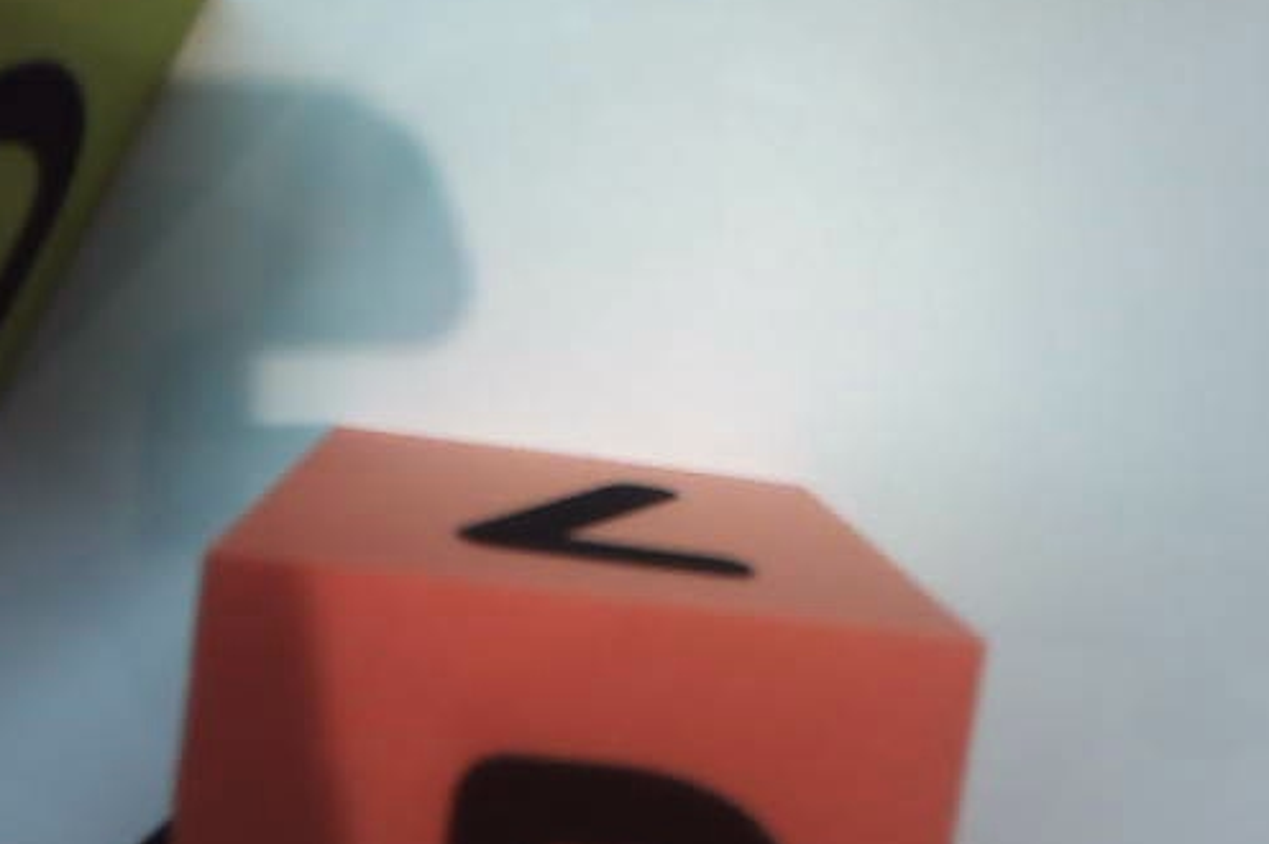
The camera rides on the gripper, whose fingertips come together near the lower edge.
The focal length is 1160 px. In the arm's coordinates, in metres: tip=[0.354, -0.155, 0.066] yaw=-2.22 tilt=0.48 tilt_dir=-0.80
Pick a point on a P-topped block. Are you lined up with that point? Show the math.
P-topped block: pixel (543, 717)
Going straight down, the gripper lands at: (540, 839)
Error right in the picture: about 0.000 m
Error up in the picture: about 0.018 m
Picture right, in the arm's axes = (cos(yaw), sin(yaw)) = (cos(-2.22), sin(-2.22)) = (-0.605, -0.797)
Picture up, in the arm's axes = (-sin(yaw), cos(yaw)) = (0.797, -0.605)
Move = error right * picture right + error up * picture up = 0.000 * (-0.605, -0.797) + 0.018 * (0.797, -0.605) = (0.014, -0.011) m
Goal = tip + move = (0.354, -0.155) + (0.014, -0.011) = (0.368, -0.166) m
Length of the move = sqrt(0.014^2 + (-0.011)^2) = 0.018 m
Lined up (within 0.02 m)? 0.018 < 0.02, so yes
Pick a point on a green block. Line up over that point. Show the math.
Green block: pixel (3, 11)
Going straight down, the gripper lands at: (540, 839)
Error right in the picture: about -0.035 m
Error up in the picture: about 0.061 m
Picture right, in the arm's axes = (cos(yaw), sin(yaw)) = (cos(-2.22), sin(-2.22)) = (-0.605, -0.797)
Picture up, in the arm's axes = (-sin(yaw), cos(yaw)) = (0.797, -0.605)
Move = error right * picture right + error up * picture up = -0.035 * (-0.605, -0.797) + 0.061 * (0.797, -0.605) = (0.070, -0.009) m
Goal = tip + move = (0.354, -0.155) + (0.070, -0.009) = (0.424, -0.164) m
Length of the move = sqrt(0.070^2 + (-0.009)^2) = 0.071 m
Lined up already (within 0.02 m)? 0.071 >= 0.02, so no
